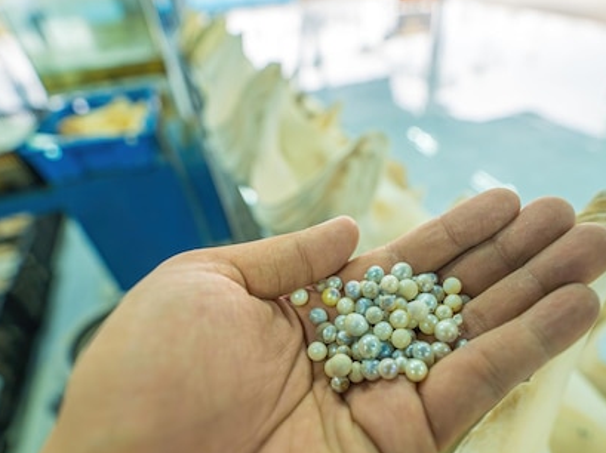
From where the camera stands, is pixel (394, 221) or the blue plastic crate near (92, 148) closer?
pixel (394, 221)

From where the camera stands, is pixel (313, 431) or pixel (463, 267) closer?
pixel (313, 431)

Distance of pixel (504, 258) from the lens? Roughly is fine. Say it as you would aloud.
five hundred fifty-eight millimetres

